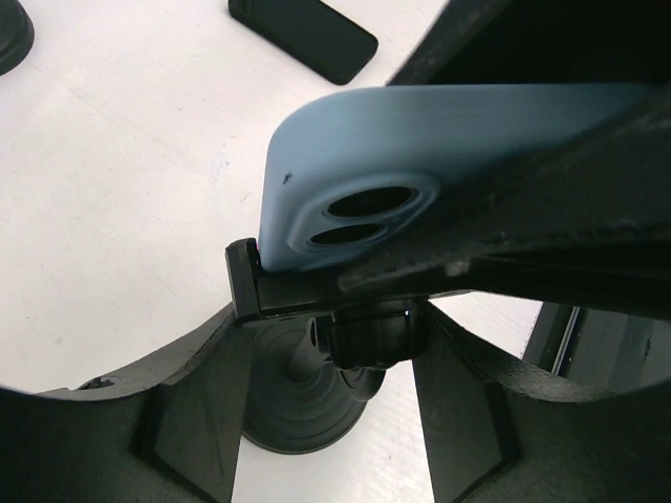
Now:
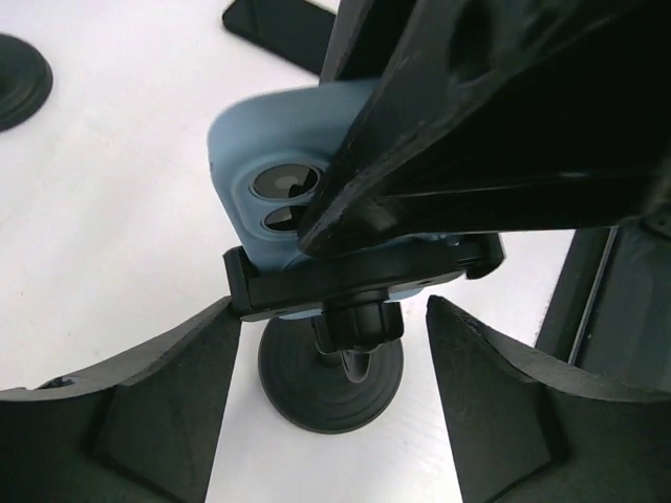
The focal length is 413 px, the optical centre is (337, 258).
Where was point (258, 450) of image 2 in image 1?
hidden
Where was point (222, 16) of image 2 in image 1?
[229, 1]
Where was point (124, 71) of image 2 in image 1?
[116, 41]
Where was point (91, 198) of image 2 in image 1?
[68, 170]
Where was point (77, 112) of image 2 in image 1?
[59, 76]
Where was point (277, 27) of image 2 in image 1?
[284, 21]
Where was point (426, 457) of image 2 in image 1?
[410, 472]
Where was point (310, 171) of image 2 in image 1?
moved
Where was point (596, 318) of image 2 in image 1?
[576, 341]
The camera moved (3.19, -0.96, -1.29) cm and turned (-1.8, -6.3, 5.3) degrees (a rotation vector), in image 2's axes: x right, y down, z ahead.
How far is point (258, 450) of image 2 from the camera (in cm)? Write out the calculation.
In image 1: hidden, so can't triangulate
Estimated depth ≈ 30.0 cm
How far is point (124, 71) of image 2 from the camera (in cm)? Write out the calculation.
In image 1: (116, 41)
Lens distortion: small
With the camera's turn undone = (116, 41) rotated by (1.8, 6.3, -5.3) degrees = (150, 55)
Disparity in x = 150 - 124 = 26 px
Pixels from centre = 150 - 337 = -187 px
Depth = (focal length · move right - pixels from centre · move ahead) / disparity = (413 · 3.19 - (-187) · (-1.29)) / 26 = (1317.47 - 241.23) / 26 = 1076.24 / 26 = 41.4 cm
